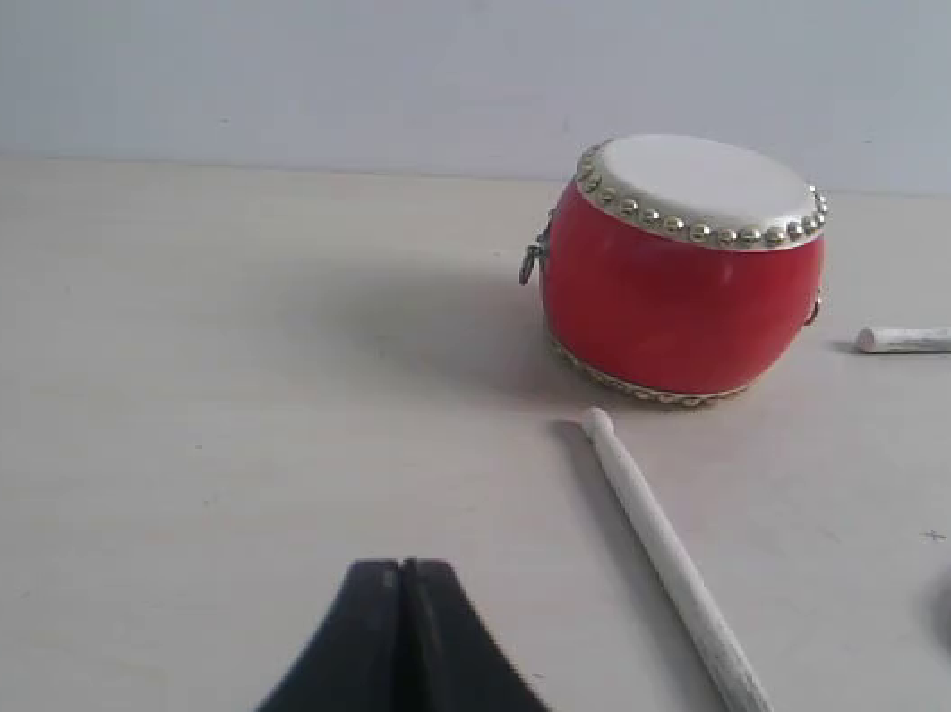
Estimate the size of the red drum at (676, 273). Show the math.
Actual span ≈ 14.5 cm
Opposite edges: (611, 385), (748, 150)
Span in pixels = sqrt((748 - 611)^2 + (385 - 150)^2) = 272 px
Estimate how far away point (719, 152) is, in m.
0.473
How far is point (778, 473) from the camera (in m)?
0.429
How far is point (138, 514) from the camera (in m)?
0.371
